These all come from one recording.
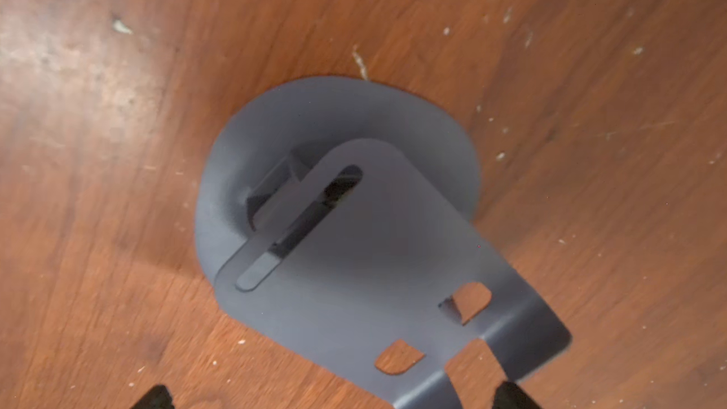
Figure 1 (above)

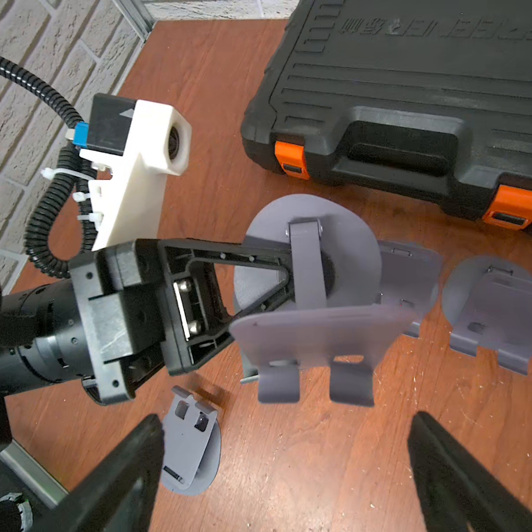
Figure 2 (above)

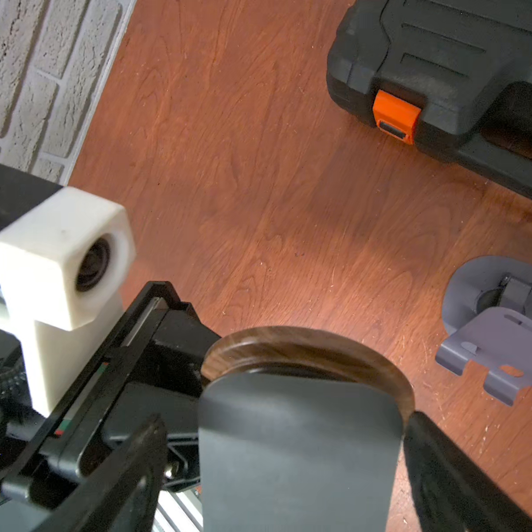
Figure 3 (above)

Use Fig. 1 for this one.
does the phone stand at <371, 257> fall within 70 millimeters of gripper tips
yes
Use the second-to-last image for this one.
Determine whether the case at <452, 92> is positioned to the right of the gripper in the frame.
yes
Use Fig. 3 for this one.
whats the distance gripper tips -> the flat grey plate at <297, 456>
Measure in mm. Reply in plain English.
It measures 9 millimeters.
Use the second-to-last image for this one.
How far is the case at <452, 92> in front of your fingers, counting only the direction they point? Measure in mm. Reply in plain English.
That'd be 258 millimeters.
